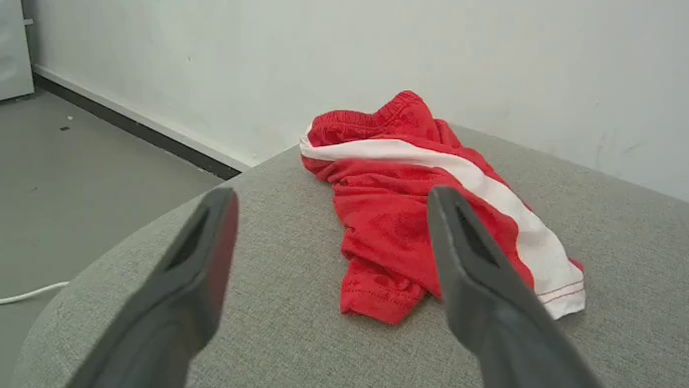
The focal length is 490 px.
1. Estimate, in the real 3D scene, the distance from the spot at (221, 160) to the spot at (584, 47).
roughly 83.6 cm
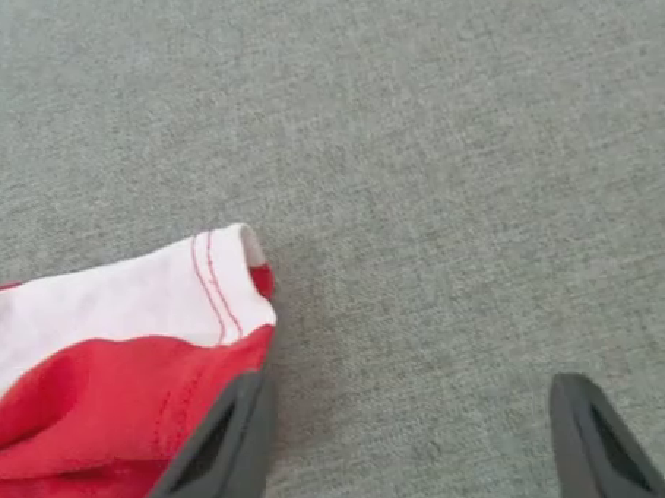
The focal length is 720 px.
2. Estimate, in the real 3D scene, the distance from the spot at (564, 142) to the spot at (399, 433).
roughly 9.1 cm
